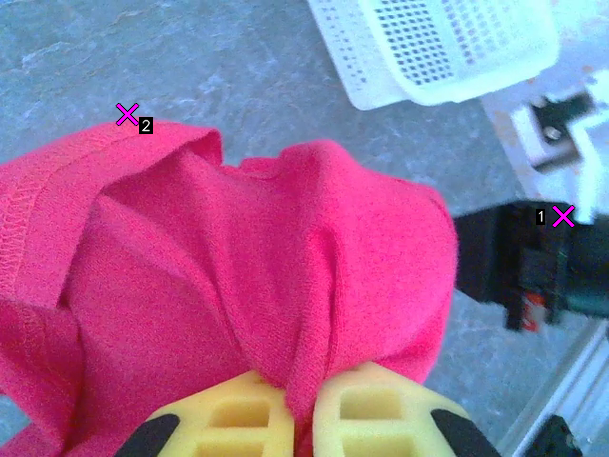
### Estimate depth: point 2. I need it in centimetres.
Its depth is about 30.6 centimeters.

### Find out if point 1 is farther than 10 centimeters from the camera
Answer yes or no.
Yes.

